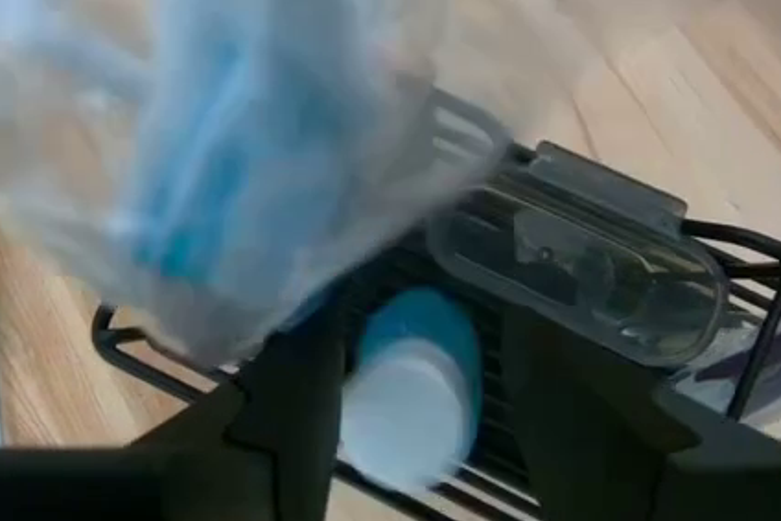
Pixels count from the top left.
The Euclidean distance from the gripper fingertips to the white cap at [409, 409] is 25 mm.
